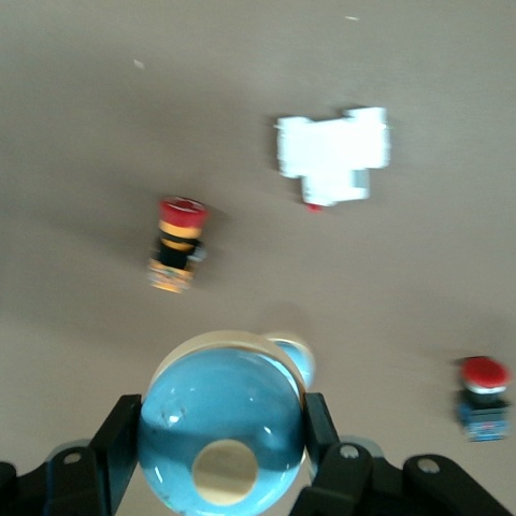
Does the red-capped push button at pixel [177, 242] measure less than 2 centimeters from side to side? no
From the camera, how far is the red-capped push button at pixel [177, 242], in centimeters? Roughly 34.9 centimeters.
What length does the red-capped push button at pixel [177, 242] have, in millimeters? I'd guess 81 millimeters.
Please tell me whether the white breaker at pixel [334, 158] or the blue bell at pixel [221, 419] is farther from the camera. Farther: the white breaker
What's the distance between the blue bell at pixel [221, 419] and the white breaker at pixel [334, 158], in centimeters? 23.3 centimeters
